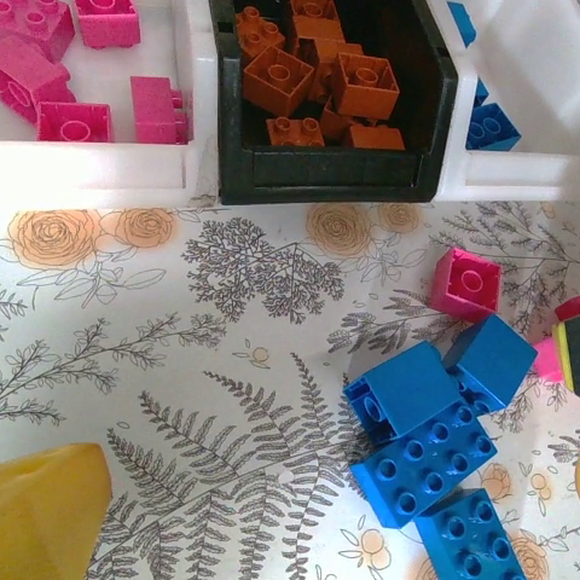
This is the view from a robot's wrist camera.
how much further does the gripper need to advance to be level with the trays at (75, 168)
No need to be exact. about 13 cm
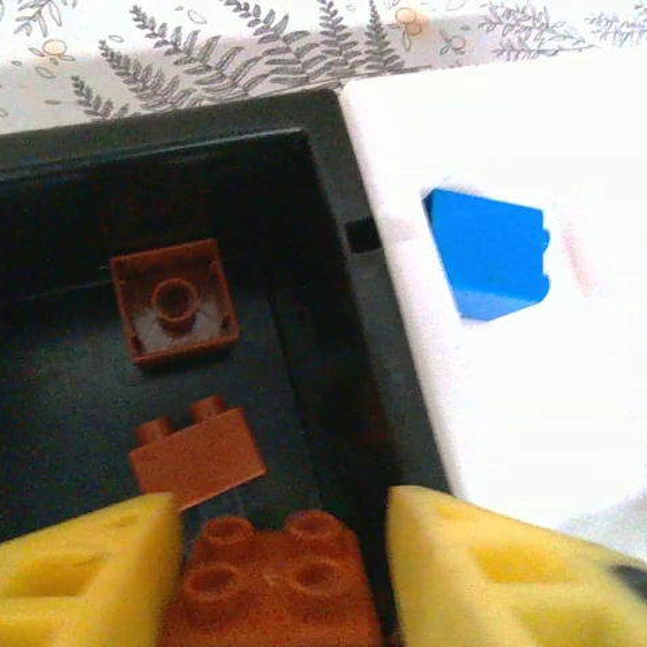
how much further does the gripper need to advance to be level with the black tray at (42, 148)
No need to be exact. about 4 cm
